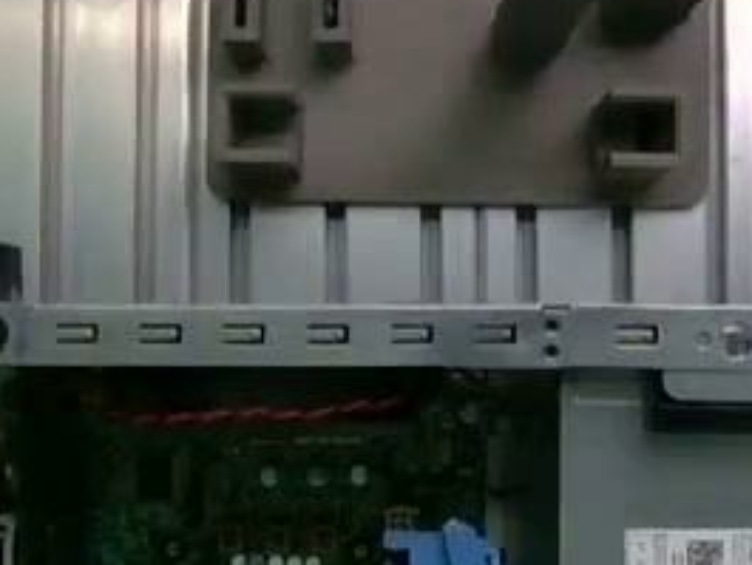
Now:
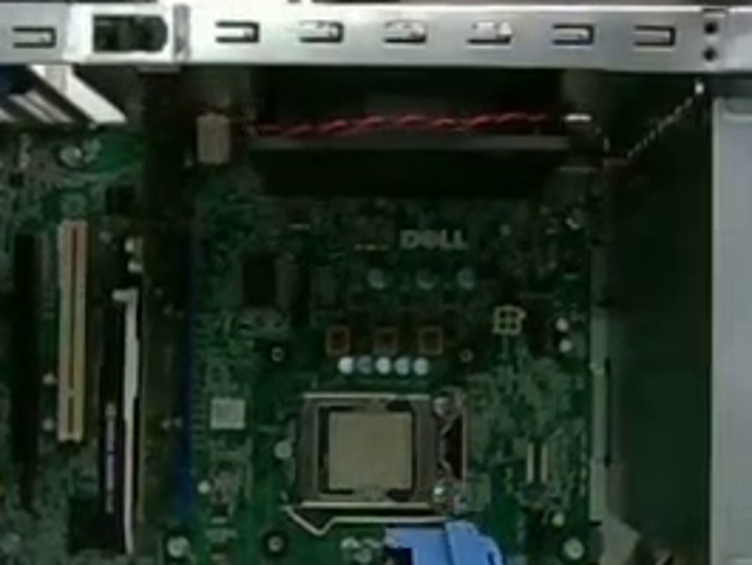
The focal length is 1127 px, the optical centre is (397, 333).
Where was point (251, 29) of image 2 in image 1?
[90, 331]
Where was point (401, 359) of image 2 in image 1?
[293, 557]
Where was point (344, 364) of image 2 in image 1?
[237, 562]
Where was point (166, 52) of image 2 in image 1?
[5, 352]
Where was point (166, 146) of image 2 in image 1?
hidden
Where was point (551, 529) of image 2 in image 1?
out of view
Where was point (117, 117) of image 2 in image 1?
hidden
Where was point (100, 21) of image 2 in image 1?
out of view
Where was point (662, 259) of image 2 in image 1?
[533, 497]
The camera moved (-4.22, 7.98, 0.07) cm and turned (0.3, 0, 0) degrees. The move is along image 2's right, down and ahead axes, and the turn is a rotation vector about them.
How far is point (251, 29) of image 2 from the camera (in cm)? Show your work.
Same point in image 1: (90, 331)
Lens distortion: small
With the camera's turn undone = (90, 331) rotated by (-0.3, 0, 0) degrees = (90, 337)
Parallax in y = 337 - 29 = 308 px
Pixels from centre = 337 - 333 = 4 px
Depth = (focal length * move down - pixels from centre * move ahead) / parallax = (1127 * 7.98 - 4 * 0.07) / 308 = (8993.46 - 0.28) / 308 = 8993.18 / 308 = 29.2 cm
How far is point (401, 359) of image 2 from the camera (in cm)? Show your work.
Same point in image 1: (293, 557)
Lens distortion: small
With the camera's turn undone = (293, 557) rotated by (-0.3, 0, 0) degrees = (293, 563)
Parallax in y = 563 - 359 = 204 px
Pixels from centre = 563 - 333 = 230 px
Depth = (focal length * move down - pixels from centre * move ahead) / parallax = (1127 * 7.98 - 230 * 0.07) / 204 = (8993.46 - 16.1) / 204 = 8977.36 / 204 = 44.0 cm
